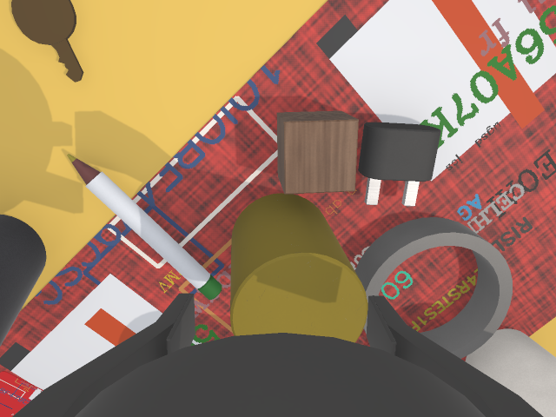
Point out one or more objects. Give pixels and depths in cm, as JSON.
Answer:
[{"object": "marker", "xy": [147, 228], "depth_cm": 23.1}, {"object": "key", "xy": [49, 28], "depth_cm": 20.1}, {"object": "charger", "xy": [397, 157], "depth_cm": 21.7}, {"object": "cylinder", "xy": [292, 273], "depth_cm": 17.0}, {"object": "block", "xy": [316, 151], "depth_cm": 20.0}]

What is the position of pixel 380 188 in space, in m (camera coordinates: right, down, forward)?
(0.061, -0.011, 0.248)

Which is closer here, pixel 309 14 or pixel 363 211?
pixel 309 14

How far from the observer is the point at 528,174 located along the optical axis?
0.834 ft

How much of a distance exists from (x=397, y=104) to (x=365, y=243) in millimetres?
84

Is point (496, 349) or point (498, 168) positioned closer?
point (498, 168)

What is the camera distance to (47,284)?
248mm

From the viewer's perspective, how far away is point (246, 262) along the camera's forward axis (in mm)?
181

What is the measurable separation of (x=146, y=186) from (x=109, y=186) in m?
0.019

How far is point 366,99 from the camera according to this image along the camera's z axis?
23.0 centimetres

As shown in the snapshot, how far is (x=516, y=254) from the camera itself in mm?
272

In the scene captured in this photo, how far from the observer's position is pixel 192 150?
230 millimetres

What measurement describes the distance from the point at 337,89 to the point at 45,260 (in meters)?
0.190

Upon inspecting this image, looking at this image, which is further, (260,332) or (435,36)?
(435,36)

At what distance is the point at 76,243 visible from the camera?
0.242 m

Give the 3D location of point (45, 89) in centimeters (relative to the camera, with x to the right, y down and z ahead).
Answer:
(-11.7, -6.0, 21.3)

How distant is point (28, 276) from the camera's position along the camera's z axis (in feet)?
0.696

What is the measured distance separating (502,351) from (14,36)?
33.1 centimetres
